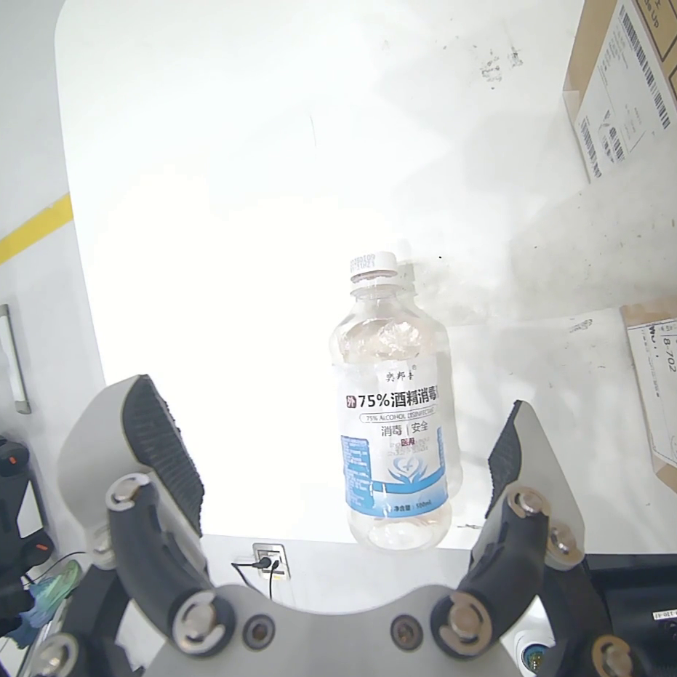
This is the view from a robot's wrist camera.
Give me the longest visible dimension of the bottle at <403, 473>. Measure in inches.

close to 6.8 inches

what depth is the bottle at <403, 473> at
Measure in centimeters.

About 19.4 centimeters from the camera.

